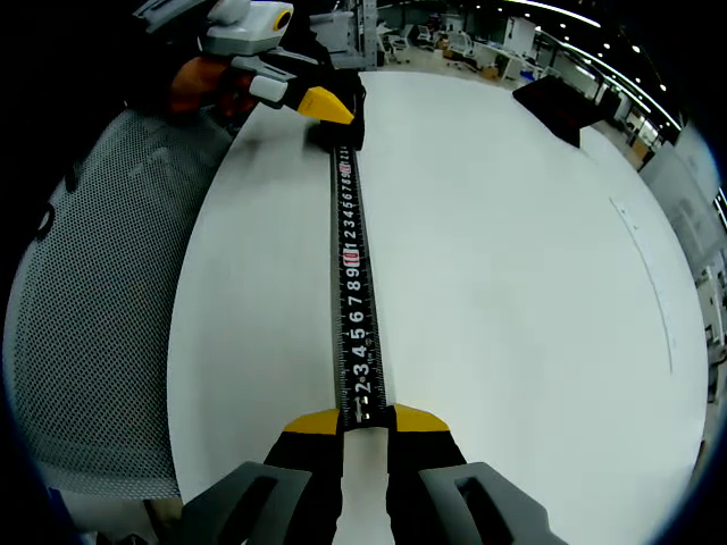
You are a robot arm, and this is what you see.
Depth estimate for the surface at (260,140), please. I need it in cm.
~24 centimetres
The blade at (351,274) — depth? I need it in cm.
~14 centimetres
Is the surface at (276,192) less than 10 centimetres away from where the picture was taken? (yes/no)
no
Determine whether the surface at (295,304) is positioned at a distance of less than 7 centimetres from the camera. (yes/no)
no
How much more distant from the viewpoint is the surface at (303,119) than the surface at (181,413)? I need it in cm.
~15 centimetres
